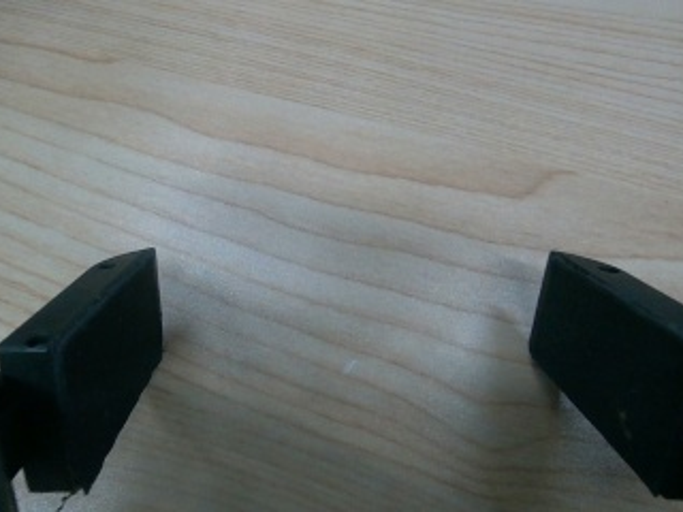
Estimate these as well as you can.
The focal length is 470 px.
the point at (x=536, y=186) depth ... 12.5 cm
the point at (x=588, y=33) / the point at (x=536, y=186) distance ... 6.8 cm
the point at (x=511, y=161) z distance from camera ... 12.9 cm
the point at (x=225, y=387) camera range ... 9.5 cm
